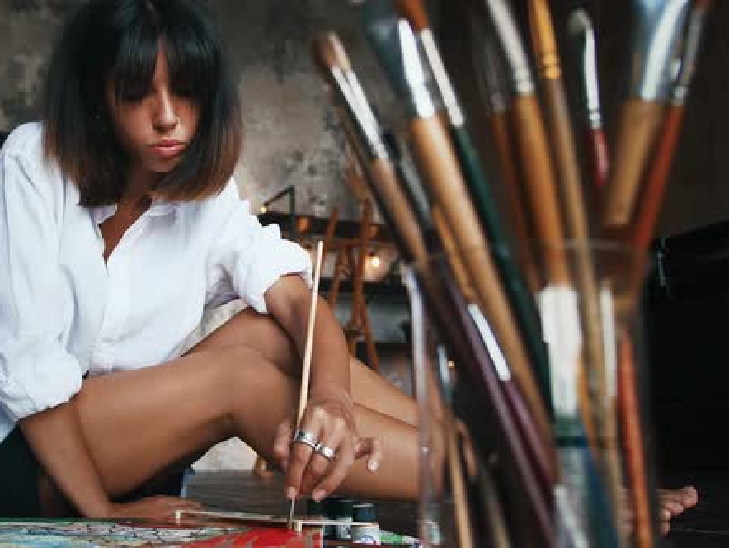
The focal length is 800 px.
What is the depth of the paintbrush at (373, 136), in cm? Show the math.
Opposite edges: (323, 32), (422, 268)
Actual size across the view ≈ 10.8 cm
Size in pixels = √((422 − 323)² + (268 − 32)²) = 256 px
Depth = focal length × actual size ÷ size in pixels = 800 × 10.8 ÷ 256 = 33.8 cm
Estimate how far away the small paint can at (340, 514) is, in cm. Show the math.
Opposite edges: (339, 498), (337, 539)
Actual size across the view ≈ 5.3 cm
Size in pixels = √((339 − 337)² + (539 − 498)²) = 41 px
Depth = focal length × actual size ÷ size in pixels = 800 × 5.3 ÷ 41 = 103.4 cm
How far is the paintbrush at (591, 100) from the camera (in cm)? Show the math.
Opposite edges: (576, 8), (605, 183)
Actual size across the view ≈ 6.8 cm
Size in pixels = √((605 − 576)² + (183 − 8)²) = 177 px
Depth = focal length × actual size ÷ size in pixels = 800 × 6.8 ÷ 177 = 30.7 cm
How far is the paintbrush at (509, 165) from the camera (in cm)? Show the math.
Opposite edges: (474, 1), (534, 296)
Actual size across the view ≈ 12.0 cm
Size in pixels = √((534 − 474)² + (296 − 1)²) = 301 px
Depth = focal length × actual size ÷ size in pixels = 800 × 12.0 ÷ 301 = 31.9 cm
